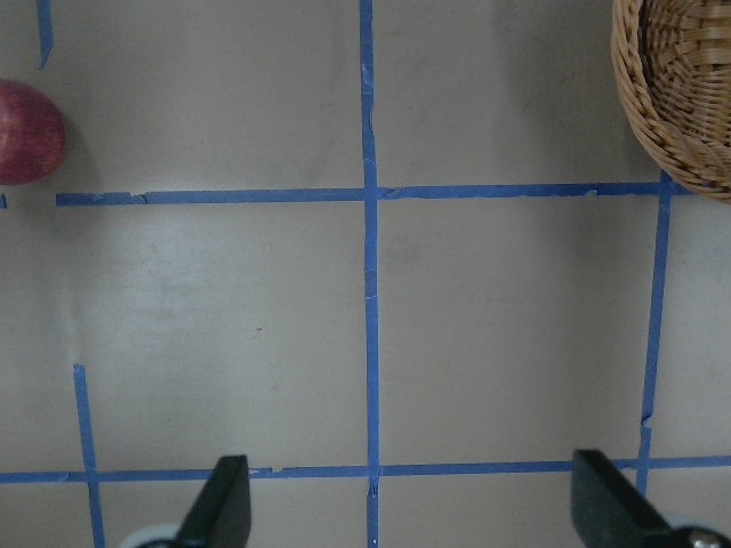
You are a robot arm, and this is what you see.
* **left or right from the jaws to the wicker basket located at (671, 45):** Right.
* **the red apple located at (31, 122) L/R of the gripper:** Left.
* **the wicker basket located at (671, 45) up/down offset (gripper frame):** 202 mm up.
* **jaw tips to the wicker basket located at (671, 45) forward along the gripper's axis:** 259 mm.
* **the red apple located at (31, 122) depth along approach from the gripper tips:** 220 mm.
